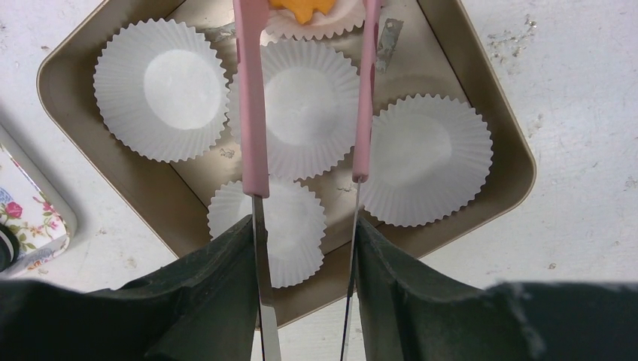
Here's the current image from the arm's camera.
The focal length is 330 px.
**Question:** If I'm looking through this camera, how far away is the surface at [215, 46] (inches)? Tell me briefly.
**Answer:** I'd say 7.6 in.

**Question:** What depth does the camera see the surface at [313, 70] at (inches)? Tell me briefly.
**Answer:** Looks like 7.6 in.

**Question:** What's the distance from my viewpoint to the surface at [483, 128] (inches)? Tell me briefly.
**Answer:** 6.8 in.

